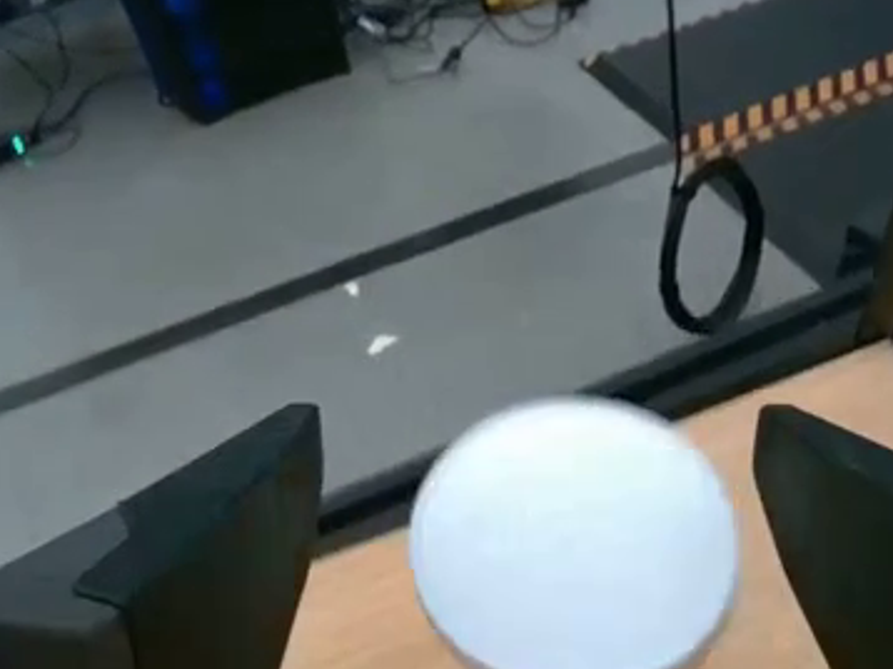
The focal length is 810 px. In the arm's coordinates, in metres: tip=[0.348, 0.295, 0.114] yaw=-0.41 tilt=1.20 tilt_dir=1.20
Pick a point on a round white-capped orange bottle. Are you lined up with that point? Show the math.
Round white-capped orange bottle: at (572, 562)
Where the gripper would land if it went straight down: (537, 479)
Offset right in the picture ≈ 0.004 m
Offset up in the picture ≈ -0.012 m
Picture right, in the arm's axes = (cos(yaw), sin(yaw)) = (cos(-0.41), sin(-0.41)) = (0.917, -0.399)
Picture up, in the arm's axes = (-sin(yaw), cos(yaw)) = (0.399, 0.917)
Move = offset right × picture right + offset up × picture up = 0.004 × (0.917, -0.399) + (-0.012) × (0.399, 0.917) = (-0.001, -0.013) m
Target = tip + move = (0.348, 0.295) + (-0.001, -0.013) = (0.347, 0.282) m
Length of the move = √((-0.001)² + (-0.013)²) = 0.013 m
Lined up (within 0.02 m)? 0.013 < 0.02, so yes
